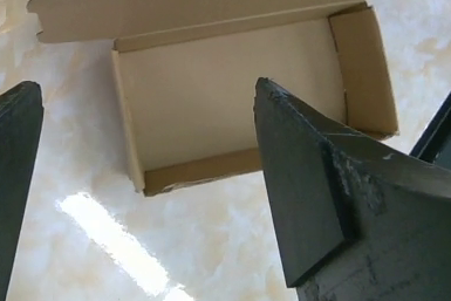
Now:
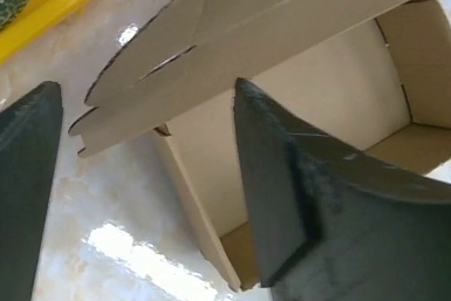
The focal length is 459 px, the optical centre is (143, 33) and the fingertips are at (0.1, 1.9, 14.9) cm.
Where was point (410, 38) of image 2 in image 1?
[353, 47]
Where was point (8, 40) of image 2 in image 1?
out of view
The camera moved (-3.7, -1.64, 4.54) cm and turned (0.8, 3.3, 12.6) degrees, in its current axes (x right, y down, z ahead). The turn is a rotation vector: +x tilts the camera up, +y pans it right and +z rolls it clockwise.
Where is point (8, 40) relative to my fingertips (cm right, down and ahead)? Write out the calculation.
In image 1: out of view, so can't triangulate
Depth by eye: about 22.5 cm
Right of the camera = (x - centre x) * depth / focal length = (8 - 143) * 22.5 / 459 = -6.6 cm
Down from the camera = (y - centre y) * depth / focal length = (40 - 33) * 22.5 / 459 = 0.3 cm
Offset = (right, down, depth) - fingertips = (-6.6, 0.3, 22.5) - (0.1, 1.9, 14.9) = (-6.7, -1.6, 7.6) cm
Is that point where the fingertips would close? no
